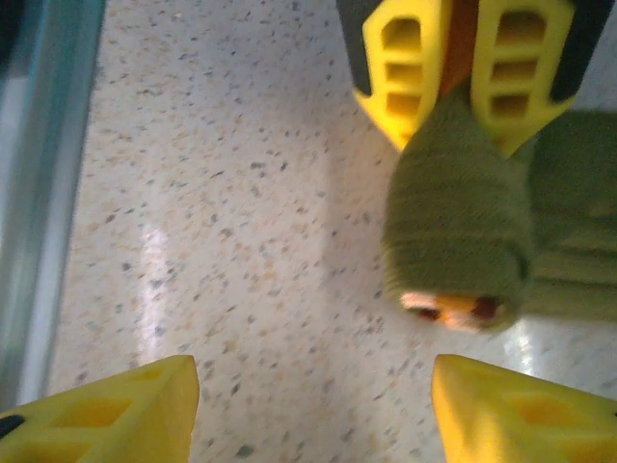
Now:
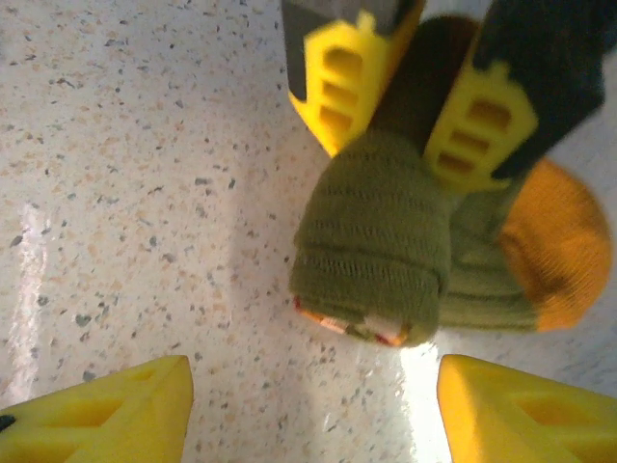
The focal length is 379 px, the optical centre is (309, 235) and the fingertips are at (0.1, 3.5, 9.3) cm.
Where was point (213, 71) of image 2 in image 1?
[267, 70]
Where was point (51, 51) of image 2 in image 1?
[139, 69]
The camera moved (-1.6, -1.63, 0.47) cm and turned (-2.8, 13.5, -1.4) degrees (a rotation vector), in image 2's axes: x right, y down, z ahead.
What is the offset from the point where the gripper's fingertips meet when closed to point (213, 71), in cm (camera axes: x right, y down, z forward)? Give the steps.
Match in image 1: (267, 70)
Lens distortion: small
Without the rotation = (267, 70) rotated by (2.8, -13.5, 1.4) degrees = (175, 35)
Disparity in x = 175 - 213 = -38 px
Pixels from centre = 175 - 309 = -134 px
Depth = (focal length × move right - pixels from centre × move ahead) / disparity = (379 × (-1.6) - (-134) × 0.47) / (-38) = (-606.4 - (-62.98)) / (-38) = -543.42 / (-38) = 14.3 cm
Right of the camera = (x - centre x) × depth / focal length = (213 - 309) × 14.3 / 379 = -3.6 cm
Down from the camera = (y - centre y) × depth / focal length = (71 - 235) × 14.3 / 379 = -6.2 cm
Offset = (right, down, depth) - fingertips = (-3.6, -6.2, 14.3) - (0.1, 3.5, 9.3) = (-3.7, -9.7, 5.0) cm
Would the fingertips close on that exact spot? no
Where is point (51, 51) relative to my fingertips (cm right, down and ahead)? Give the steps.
Match in image 1: (139, 69)
Lens distortion: small
Without the rotation = (139, 69) rotated by (2.8, -13.5, 1.4) degrees = (15, 12)
Disparity in y = 12 - 51 = -39 px
Pixels from centre = 12 - 235 = -223 px
Depth = (focal length × move down - pixels from centre × move ahead) / disparity = (379 × (-1.63) - (-223) × 0.47) / (-39) = (-617.77 - (-104.81)) / (-39) = -512.96 / (-39) = 13.2 cm
Right of the camera = (x - centre x) × depth / focal length = (51 - 309) × 13.2 / 379 = -9.0 cm
Down from the camera = (y - centre y) × depth / focal length = (51 - 235) × 13.2 / 379 = -6.4 cm
Offset = (right, down, depth) - fingertips = (-9.0, -6.4, 13.2) - (0.1, 3.5, 9.3) = (-9.1, -9.9, 3.9) cm
Would the fingertips close on that exact spot? no
